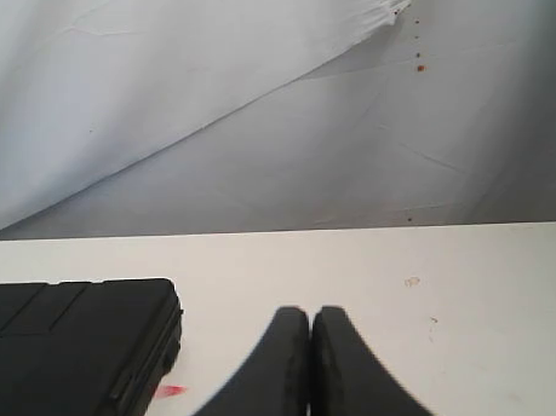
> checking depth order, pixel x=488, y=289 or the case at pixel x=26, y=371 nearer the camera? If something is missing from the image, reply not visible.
The case at pixel x=26, y=371
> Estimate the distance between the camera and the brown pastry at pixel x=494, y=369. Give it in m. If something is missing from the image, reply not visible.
not visible
